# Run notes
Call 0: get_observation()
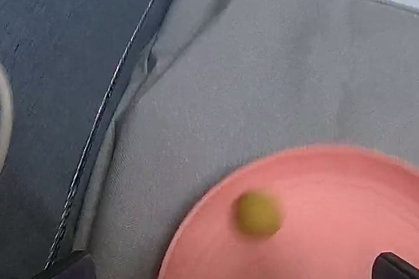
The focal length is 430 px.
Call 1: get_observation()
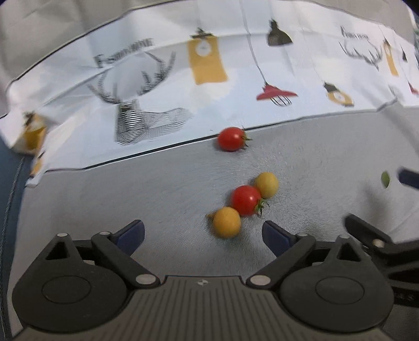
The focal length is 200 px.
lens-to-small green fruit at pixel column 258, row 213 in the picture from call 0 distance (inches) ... 9
